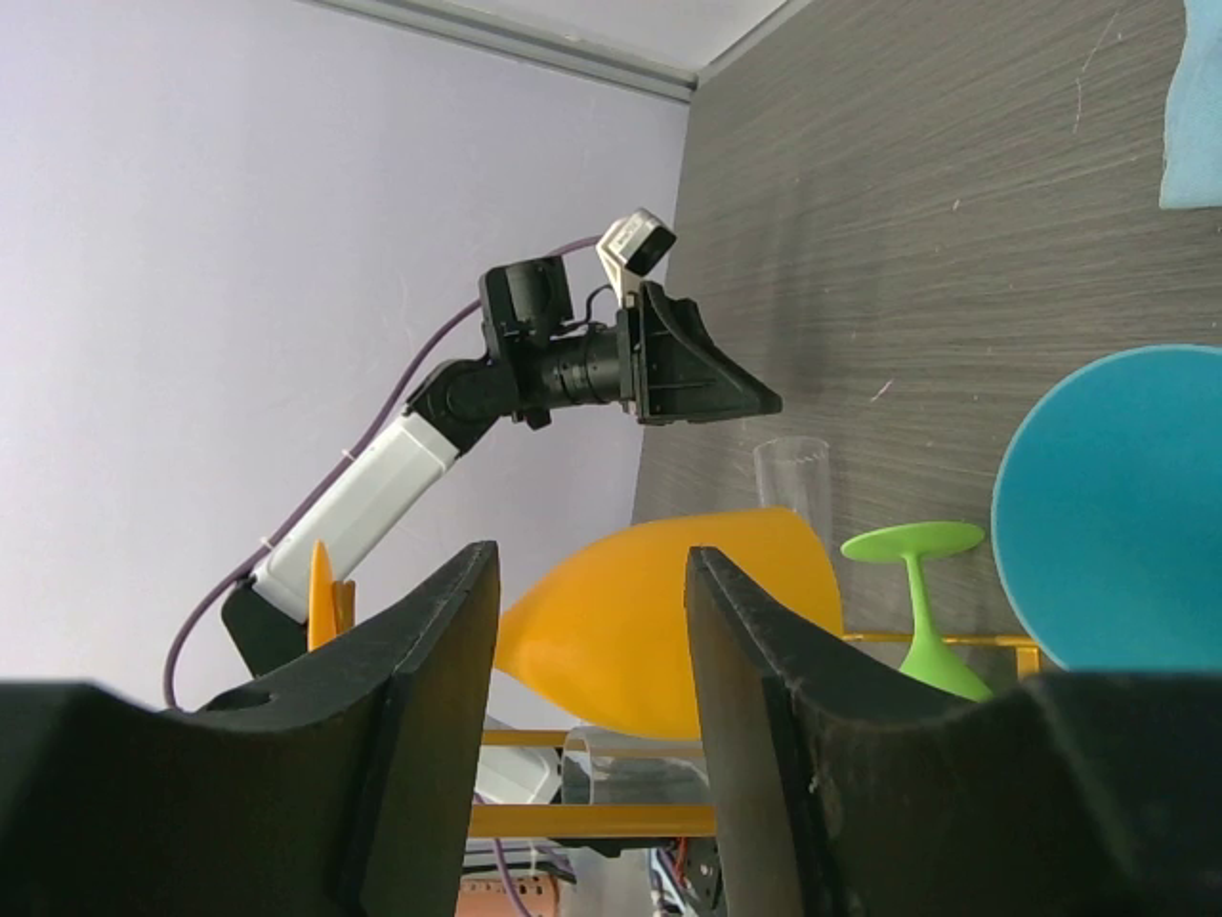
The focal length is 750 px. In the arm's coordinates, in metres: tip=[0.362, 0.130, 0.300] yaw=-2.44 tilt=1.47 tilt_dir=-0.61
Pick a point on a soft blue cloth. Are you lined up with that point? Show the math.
Soft blue cloth: pixel (1190, 142)
Going straight down, the gripper lands at: (1080, 612)
Gap right in the image ≈ 0.016 m
Gap up in the image ≈ 0.196 m
Image right, in the arm's axes = (cos(yaw), sin(yaw)) = (cos(-2.44), sin(-2.44)) = (-0.764, -0.645)
Image up, in the arm's axes = (-sin(yaw), cos(yaw)) = (0.645, -0.764)
Move = gap right · image right + gap up · image up = 0.016 · (-0.764, -0.645) + 0.196 · (0.645, -0.764) = (0.114, -0.160) m
Target = tip + move = (0.362, 0.130) + (0.114, -0.160) = (0.476, -0.030) m
Distance to move = √(0.114² + (-0.160)²) = 0.196 m
Lined up (within 0.02 m)? 0.196 ≥ 0.02, so no
